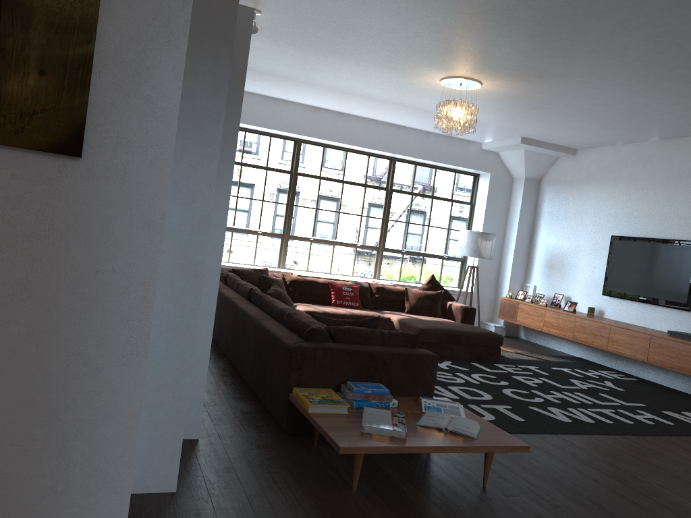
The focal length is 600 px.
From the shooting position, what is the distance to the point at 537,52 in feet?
16.5

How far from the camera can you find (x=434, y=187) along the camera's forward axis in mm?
9677

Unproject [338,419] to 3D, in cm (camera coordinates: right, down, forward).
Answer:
(-4, 86, 320)

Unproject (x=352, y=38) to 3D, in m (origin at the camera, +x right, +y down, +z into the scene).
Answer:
(0.06, -1.96, 5.32)

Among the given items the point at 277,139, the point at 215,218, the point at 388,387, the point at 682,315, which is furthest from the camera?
the point at 277,139

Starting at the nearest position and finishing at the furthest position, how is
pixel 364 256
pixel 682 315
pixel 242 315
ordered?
pixel 242 315, pixel 682 315, pixel 364 256

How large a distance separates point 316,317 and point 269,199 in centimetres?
462

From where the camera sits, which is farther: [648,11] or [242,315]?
[242,315]

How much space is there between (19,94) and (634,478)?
12.8 feet

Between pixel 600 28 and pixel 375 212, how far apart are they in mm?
5249

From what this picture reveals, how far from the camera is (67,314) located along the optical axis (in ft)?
4.24

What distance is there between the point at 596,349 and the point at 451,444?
5861 millimetres

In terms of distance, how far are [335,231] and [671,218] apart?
4512mm

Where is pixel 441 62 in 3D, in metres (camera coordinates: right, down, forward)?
(0.91, -1.86, 5.65)

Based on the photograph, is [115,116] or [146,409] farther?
[146,409]

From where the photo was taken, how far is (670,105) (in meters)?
6.02

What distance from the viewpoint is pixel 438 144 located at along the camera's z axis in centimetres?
923

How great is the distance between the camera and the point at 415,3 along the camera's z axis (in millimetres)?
4358

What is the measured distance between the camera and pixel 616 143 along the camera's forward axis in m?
8.13

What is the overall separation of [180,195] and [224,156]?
75 cm

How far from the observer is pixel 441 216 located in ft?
32.0

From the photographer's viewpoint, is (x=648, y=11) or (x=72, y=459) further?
(x=648, y=11)

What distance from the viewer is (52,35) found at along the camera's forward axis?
121 cm
